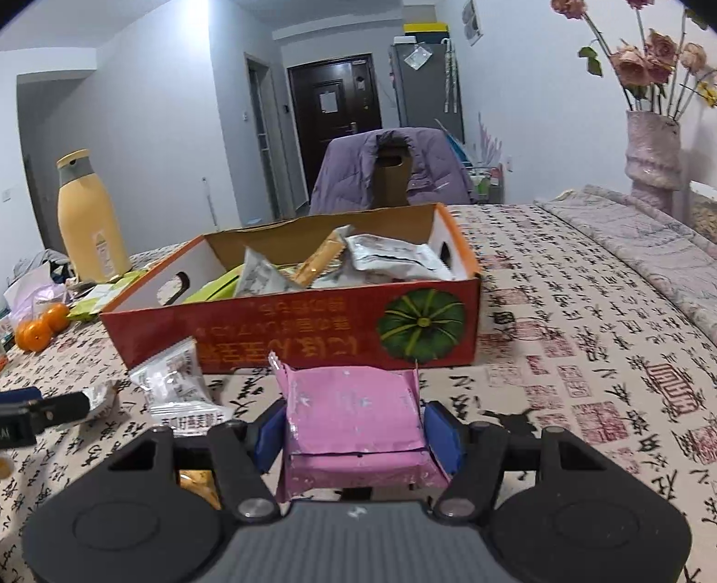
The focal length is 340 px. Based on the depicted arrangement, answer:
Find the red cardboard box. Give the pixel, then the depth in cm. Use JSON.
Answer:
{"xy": [288, 335], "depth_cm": 23.6}

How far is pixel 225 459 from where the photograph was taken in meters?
0.07

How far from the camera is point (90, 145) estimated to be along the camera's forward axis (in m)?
2.41

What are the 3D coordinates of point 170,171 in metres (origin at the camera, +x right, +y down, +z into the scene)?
(-1.638, -1.098, 2.564)

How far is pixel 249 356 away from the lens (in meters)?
0.25

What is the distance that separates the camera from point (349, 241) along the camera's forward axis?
278 millimetres

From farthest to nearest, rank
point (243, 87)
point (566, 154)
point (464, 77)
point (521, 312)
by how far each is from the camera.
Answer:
point (243, 87) → point (464, 77) → point (566, 154) → point (521, 312)

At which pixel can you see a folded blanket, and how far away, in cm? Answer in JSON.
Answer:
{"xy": [633, 243], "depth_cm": 39.4}

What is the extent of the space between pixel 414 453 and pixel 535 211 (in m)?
0.64

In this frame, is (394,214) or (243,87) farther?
(243,87)

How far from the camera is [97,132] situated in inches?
92.78

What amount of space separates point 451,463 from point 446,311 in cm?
13.4

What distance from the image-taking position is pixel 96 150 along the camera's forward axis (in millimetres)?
2440

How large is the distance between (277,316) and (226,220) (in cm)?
283.2

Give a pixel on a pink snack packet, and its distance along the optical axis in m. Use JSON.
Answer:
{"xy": [353, 409], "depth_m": 0.126}

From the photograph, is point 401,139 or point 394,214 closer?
point 394,214

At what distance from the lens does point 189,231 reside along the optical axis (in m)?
2.80

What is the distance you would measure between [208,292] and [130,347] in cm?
9.3

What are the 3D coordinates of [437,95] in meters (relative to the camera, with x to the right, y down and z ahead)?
(0.687, -1.740, 2.611)

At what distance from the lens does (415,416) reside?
0.12 metres
